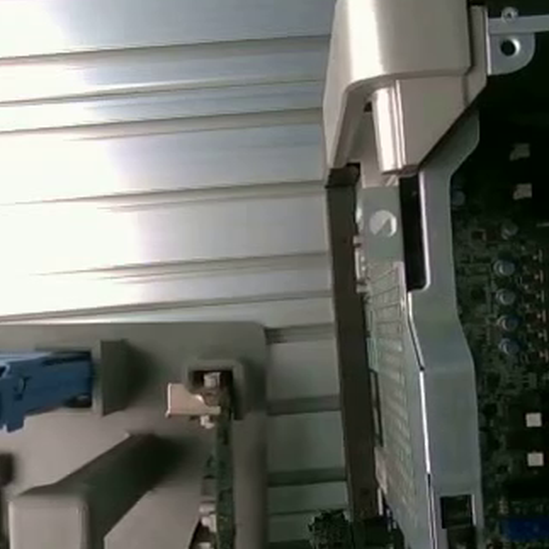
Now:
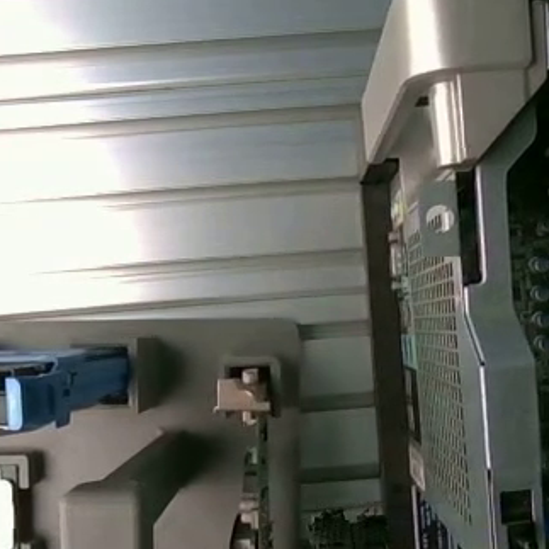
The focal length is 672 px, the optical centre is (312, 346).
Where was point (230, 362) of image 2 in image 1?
[194, 366]
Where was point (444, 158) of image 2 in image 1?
[386, 164]
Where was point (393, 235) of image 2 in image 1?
[357, 239]
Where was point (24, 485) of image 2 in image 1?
out of view
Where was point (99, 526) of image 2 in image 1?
[48, 529]
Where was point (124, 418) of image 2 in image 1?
[91, 421]
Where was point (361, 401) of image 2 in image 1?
[329, 405]
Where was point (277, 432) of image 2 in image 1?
[243, 435]
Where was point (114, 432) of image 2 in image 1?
[80, 435]
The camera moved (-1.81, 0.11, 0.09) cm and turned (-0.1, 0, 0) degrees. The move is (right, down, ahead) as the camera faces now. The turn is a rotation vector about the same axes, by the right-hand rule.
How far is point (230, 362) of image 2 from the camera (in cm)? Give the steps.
In image 1: (194, 366)
Lens distortion: small
Corrected for the turn = (194, 366) rotated by (0.1, 0, 0) degrees = (194, 365)
Shift in x = 194 - 230 = -36 px
Pixels from centre = 194 - 312 = -118 px
Depth = (focal length * move right - pixels from centre * move ahead) / shift = (672 * (-1.81) - (-118) * 0.09) / (-36) = (-1216.32 - (-10.62)) / (-36) = -1205.7 / (-36) = 33.5 cm
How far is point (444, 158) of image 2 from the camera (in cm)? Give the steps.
In image 1: (386, 164)
Lens distortion: small
Corrected for the turn = (386, 164) rotated by (0.1, 0, 0) degrees = (386, 163)
Shift in x = 386 - 444 = -58 px
Pixels from centre = 386 - 312 = 74 px
Depth = (focal length * move right - pixels from centre * move ahead) / shift = (672 * (-1.81) - 74 * 0.09) / (-58) = (-1216.32 - 6.66) / (-58) = -1222.98 / (-58) = 21.1 cm
